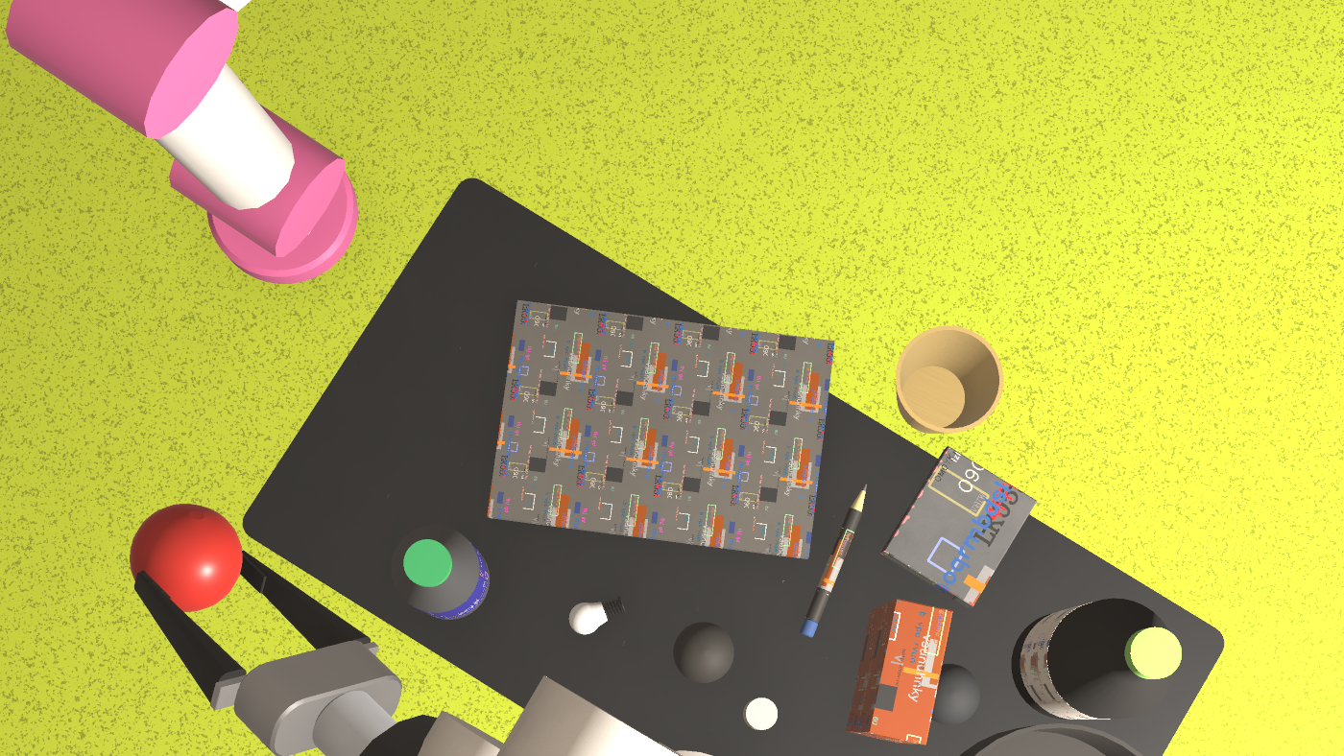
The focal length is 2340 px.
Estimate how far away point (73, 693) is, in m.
1.654
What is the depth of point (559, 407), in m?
1.671
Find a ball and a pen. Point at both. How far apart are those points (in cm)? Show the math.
Ball: at (955, 696), depth ~ 161.6 cm
Pen: at (833, 566), depth ~ 166.1 cm
Gap in the image plane ~ 11.8 cm
Depth gap = 166.1 - 161.6 = 4.5 cm
Straight-line distance = sqrt(gap in the image plane**2 + depth gap**2) = sqrt(11.8**2 + 4.5**2) = 12.6 cm
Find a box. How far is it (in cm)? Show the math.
Position in the image: (958, 527)
Edge pixels: (925, 581), (992, 473)
Size in the image = sqrt((992 - 925)**2 + (581 - 473)**2) = 127 px
True size ~ 9.0 cm
Distance from the camera = focal length * true size / size in the image = 2340 * 9.0 / 127 = 165.8 cm
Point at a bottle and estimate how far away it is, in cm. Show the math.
Position in the image: (1095, 661)
Edge pixels: (1096, 602), (1096, 719)
Size in the image = 719 - 602 = 117 px
True size ~ 7.3 cm
Distance from the camera = focal length * true size / size in the image = 2340 * 7.3 / 117 = 146.0 cm
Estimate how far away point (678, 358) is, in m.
1.678
